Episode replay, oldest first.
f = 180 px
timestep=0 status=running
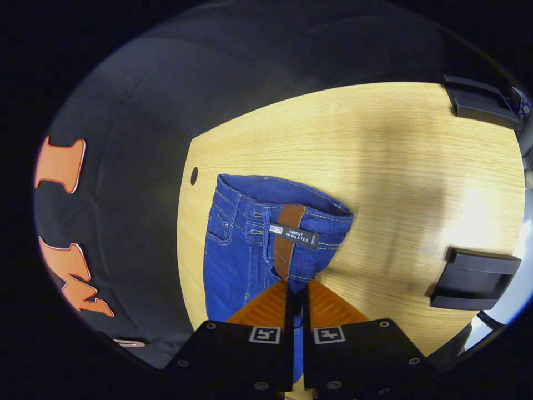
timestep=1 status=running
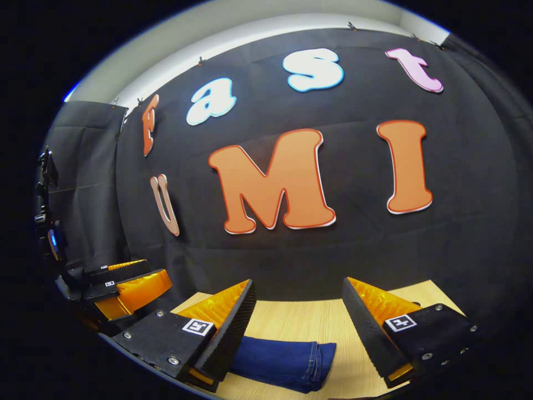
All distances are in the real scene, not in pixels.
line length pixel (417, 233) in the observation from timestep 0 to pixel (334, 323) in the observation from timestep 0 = 10.2 centimeters.
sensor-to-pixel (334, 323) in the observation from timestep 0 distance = 6.7 centimeters.
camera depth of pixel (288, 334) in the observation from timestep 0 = 6.4 centimeters.
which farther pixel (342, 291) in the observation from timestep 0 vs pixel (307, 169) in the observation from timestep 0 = Pixel (307, 169) in the observation from timestep 0.
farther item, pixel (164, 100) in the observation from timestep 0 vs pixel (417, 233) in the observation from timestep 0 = Pixel (164, 100) in the observation from timestep 0.
